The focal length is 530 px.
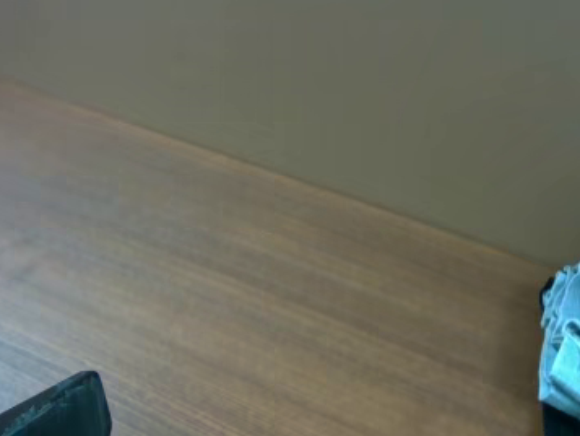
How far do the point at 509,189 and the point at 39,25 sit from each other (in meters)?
0.668

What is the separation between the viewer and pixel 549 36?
0.484 m

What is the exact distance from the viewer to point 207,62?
0.682 meters

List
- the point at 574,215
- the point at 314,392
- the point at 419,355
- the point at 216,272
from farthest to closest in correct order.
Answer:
the point at 574,215 > the point at 216,272 > the point at 419,355 > the point at 314,392

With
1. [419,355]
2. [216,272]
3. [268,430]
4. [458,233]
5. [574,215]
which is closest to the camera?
[268,430]

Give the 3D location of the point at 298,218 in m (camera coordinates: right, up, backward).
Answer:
(0.012, -0.001, -0.606)

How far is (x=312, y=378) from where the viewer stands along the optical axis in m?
0.399

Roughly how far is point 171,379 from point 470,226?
1.268 feet

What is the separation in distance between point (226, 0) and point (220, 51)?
0.061 m

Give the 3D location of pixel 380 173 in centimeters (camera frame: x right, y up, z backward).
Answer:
(11.3, 5.5, -63.5)

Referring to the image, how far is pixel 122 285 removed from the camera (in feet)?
1.541

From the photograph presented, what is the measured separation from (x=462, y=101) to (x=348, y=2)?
6.47 inches

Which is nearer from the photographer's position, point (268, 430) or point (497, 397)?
point (268, 430)

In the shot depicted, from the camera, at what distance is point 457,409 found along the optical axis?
38.4 cm

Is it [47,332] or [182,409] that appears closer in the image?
[182,409]

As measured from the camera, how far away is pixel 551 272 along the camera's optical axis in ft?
1.879

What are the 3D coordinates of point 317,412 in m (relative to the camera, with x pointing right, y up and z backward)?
(0.021, -0.135, -0.370)

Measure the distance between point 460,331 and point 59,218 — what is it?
15.59 inches

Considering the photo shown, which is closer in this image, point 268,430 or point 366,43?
point 268,430

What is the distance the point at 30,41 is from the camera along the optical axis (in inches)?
31.54

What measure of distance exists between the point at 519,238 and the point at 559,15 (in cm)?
24.9

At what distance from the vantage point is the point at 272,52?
2.079 feet

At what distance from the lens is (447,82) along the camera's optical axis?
0.551 m
